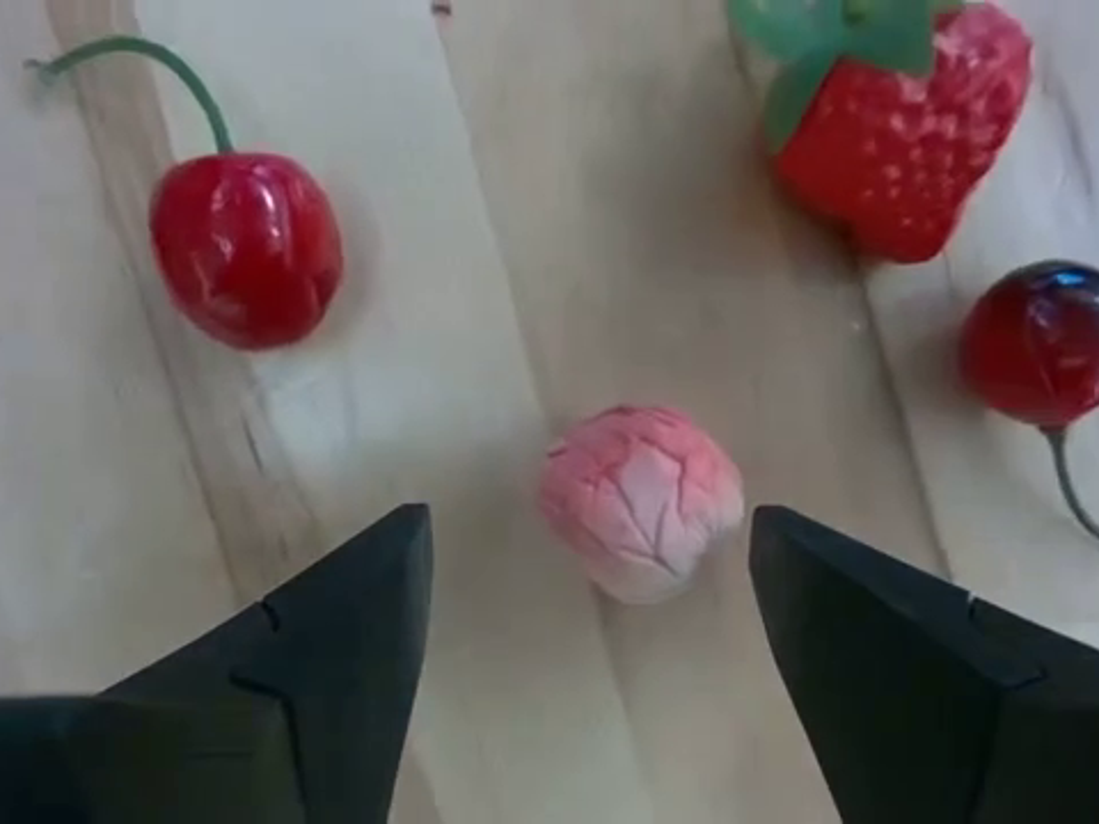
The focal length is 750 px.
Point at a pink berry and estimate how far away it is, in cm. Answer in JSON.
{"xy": [642, 497], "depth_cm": 9.4}
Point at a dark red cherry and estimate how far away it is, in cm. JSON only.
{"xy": [1061, 339], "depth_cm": 10.2}
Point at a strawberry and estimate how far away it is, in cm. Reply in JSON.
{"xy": [900, 115], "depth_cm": 9.0}
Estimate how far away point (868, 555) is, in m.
0.088
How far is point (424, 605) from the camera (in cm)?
9.7
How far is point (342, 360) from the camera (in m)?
0.115
